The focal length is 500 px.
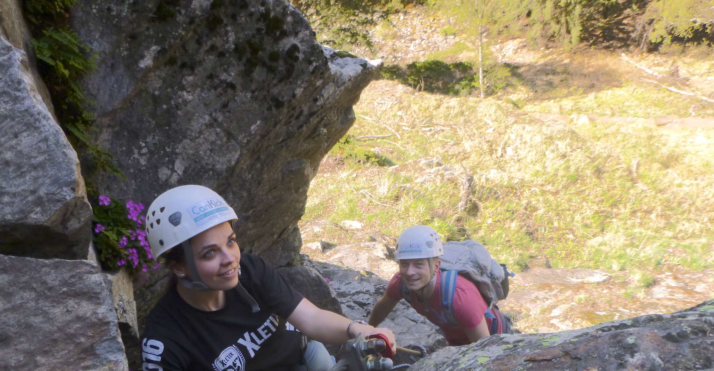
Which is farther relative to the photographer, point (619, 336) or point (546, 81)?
point (546, 81)

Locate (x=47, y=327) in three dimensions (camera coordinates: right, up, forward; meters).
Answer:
(-1.22, -0.56, 1.98)

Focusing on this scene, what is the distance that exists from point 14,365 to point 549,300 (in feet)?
28.6

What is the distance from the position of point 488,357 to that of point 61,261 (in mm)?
1775

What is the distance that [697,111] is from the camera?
1556cm

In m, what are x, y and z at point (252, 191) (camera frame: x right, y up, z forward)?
(-0.86, -0.05, 4.11)

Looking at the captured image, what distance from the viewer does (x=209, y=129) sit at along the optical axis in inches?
140

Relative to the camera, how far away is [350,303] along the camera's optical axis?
603 centimetres

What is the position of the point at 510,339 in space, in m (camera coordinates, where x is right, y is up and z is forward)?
(0.60, -0.60, 1.95)

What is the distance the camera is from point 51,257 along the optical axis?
90.4 inches

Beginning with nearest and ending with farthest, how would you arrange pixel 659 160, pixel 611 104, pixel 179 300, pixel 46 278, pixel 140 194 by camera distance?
pixel 46 278, pixel 179 300, pixel 140 194, pixel 659 160, pixel 611 104

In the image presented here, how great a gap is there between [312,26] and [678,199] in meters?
10.4

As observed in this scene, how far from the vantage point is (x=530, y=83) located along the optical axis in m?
21.2

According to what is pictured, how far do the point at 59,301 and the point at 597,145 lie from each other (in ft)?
50.5

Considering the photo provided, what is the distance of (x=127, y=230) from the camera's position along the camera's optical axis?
117 inches

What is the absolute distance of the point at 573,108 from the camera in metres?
17.9

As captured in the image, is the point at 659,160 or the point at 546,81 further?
the point at 546,81

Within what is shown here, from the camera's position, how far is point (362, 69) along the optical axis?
4531mm

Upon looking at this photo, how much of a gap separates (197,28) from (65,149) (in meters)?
1.52

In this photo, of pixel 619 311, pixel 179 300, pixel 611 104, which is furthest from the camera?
pixel 611 104

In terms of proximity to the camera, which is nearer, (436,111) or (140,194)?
(140,194)

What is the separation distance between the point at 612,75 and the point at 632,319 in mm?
20511

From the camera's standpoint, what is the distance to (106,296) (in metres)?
2.13
